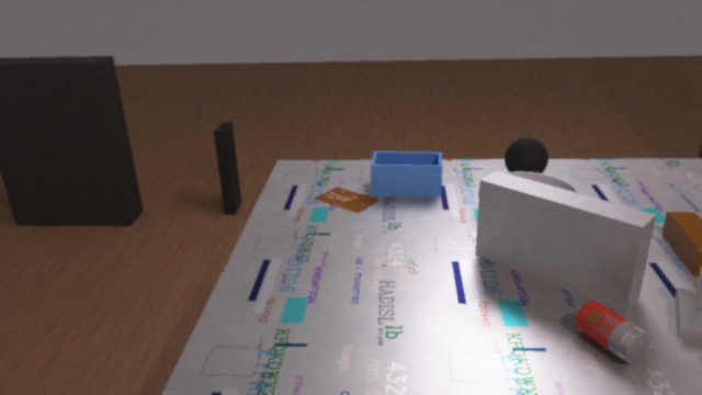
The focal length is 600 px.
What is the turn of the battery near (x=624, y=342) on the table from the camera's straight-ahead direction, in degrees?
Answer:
27 deg
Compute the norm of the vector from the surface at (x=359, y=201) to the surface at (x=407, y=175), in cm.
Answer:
8 cm
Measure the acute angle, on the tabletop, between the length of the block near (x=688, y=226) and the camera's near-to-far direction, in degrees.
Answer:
7 deg
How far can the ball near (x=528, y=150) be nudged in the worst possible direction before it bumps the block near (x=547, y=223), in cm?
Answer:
20 cm
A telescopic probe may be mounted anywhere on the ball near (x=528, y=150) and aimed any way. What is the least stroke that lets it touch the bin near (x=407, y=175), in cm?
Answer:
10 cm
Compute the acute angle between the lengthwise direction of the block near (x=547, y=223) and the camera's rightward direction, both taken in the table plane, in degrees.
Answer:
44 deg
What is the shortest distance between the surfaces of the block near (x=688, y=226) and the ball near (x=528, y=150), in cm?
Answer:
20 cm
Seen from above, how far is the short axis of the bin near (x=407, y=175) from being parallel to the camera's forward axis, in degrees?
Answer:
7 deg
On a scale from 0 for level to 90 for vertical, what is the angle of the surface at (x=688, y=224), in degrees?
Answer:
1 deg
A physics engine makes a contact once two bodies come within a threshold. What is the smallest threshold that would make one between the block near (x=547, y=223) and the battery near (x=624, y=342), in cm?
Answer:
4 cm
